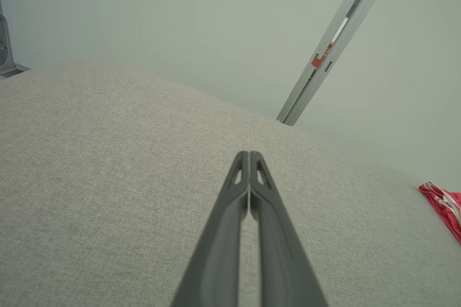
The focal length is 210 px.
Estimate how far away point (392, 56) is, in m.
0.650
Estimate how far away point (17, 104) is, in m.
0.231
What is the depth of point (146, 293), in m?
0.150
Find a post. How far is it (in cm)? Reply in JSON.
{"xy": [319, 68], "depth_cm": 68.9}
